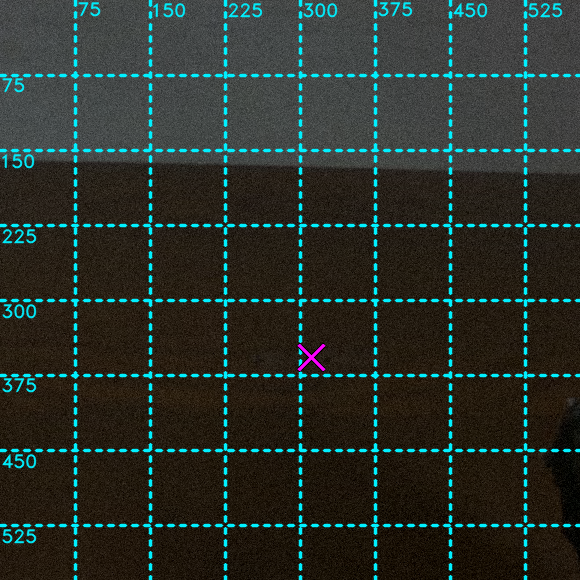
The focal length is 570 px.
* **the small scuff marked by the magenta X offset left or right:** Right by 34 mm.
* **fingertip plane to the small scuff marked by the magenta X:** 230 mm.
